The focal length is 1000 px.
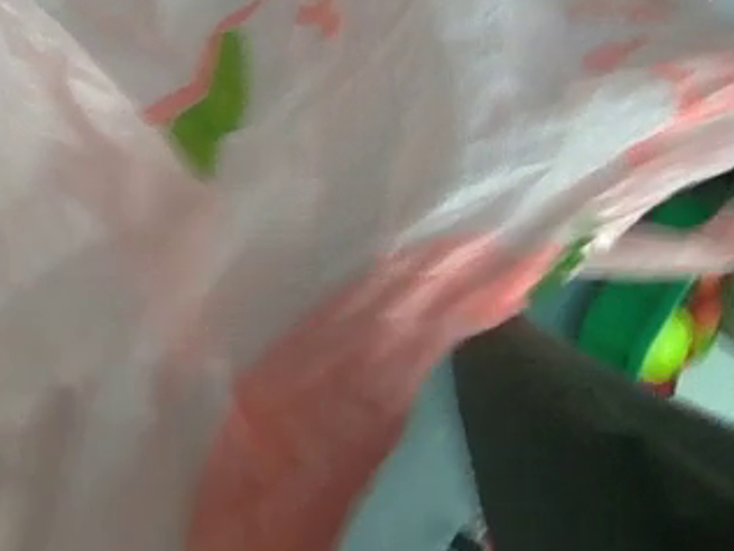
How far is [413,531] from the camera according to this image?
835 millimetres

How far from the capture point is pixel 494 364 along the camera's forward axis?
12.8cm

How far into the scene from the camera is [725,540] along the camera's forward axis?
0.076 metres

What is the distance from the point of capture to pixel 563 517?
10.7 cm
